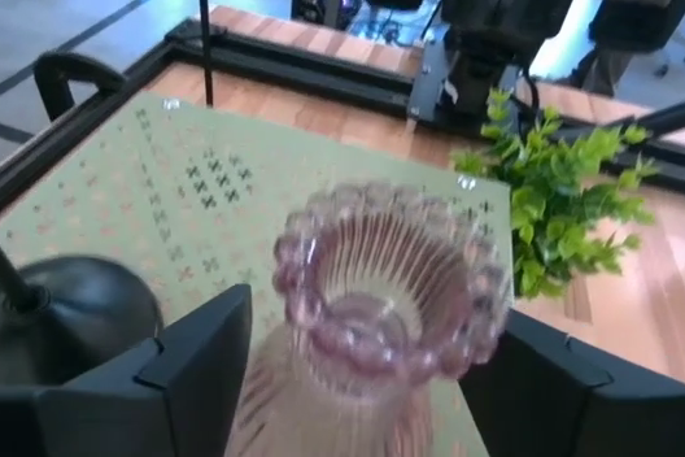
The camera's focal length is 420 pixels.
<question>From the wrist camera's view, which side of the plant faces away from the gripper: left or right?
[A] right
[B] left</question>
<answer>A</answer>
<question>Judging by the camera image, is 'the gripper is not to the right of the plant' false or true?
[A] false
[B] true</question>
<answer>B</answer>
